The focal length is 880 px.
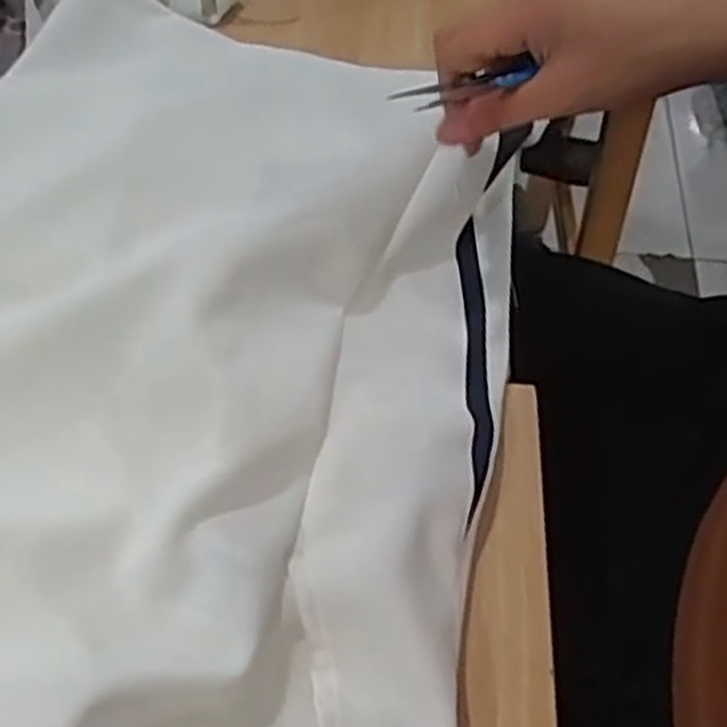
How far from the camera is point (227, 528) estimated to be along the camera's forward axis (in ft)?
1.161

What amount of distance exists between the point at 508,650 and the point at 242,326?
0.576 ft

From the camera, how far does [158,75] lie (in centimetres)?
48.3

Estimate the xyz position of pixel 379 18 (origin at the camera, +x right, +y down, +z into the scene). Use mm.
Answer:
(8, -222, 561)

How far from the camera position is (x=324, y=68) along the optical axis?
20.29 inches

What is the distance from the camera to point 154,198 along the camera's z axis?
1.385 feet

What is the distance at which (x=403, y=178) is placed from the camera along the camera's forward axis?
1.506 ft

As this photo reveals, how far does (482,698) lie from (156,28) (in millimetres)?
396

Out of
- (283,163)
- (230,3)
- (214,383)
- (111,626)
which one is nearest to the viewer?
(111,626)

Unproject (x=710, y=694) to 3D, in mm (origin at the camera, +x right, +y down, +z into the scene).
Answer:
(134, 129, 370)

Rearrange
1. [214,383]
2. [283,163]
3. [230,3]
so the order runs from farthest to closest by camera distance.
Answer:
[230,3] → [283,163] → [214,383]

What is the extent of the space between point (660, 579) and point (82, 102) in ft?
1.355

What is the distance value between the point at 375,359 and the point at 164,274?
0.108 metres

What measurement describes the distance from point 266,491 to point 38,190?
18.7cm

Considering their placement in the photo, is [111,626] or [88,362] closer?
[111,626]

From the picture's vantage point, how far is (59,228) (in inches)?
15.76

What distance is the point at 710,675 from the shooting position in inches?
14.65

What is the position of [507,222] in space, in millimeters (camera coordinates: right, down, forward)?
(74, -76, 478)

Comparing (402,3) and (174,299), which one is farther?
(402,3)

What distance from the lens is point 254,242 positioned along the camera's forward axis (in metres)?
0.402

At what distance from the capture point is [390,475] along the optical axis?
0.388m

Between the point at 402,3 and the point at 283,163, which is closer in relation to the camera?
the point at 283,163

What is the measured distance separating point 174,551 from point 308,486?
67mm
